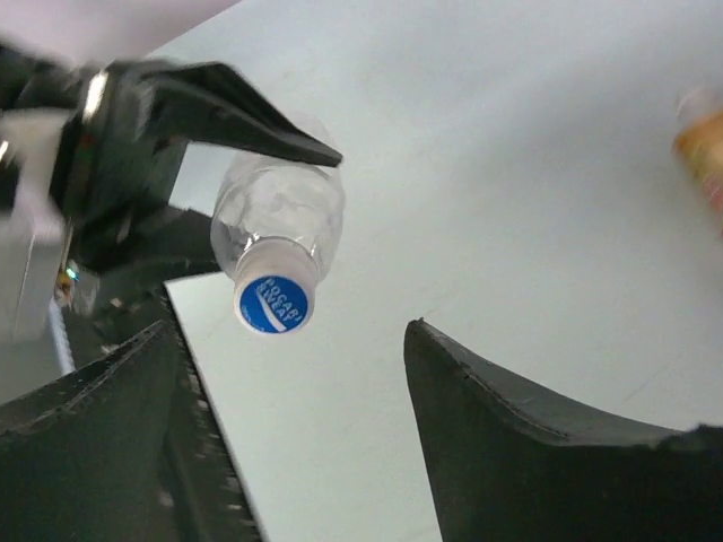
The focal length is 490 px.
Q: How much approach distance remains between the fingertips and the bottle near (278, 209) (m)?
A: Along the tool axis, the bottle near (278, 209) sits beyond the tool tip by 0.069 m.
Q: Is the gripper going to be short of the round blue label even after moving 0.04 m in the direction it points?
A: no
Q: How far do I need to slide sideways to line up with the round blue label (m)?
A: Centering the tool tip on the round blue label calls for a sideways translation of 0.005 m left.
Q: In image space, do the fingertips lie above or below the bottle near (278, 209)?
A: The fingertips appear below the bottle near (278, 209) in the image.
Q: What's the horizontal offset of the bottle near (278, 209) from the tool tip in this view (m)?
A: The side-to-side move that centers the gripper on the bottle near (278, 209) is 0.005 m left.
